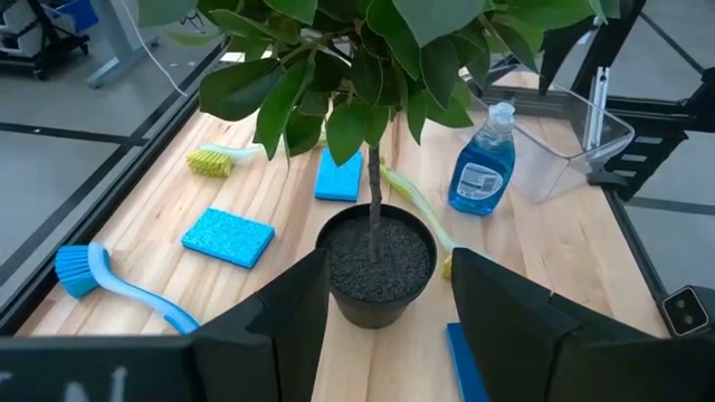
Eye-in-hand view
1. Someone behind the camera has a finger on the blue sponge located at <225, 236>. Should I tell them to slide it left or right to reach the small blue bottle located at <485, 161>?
right
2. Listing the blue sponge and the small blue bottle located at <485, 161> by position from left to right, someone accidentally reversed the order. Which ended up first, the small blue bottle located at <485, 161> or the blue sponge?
the small blue bottle
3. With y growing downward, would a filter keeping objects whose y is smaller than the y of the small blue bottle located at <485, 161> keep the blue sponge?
no
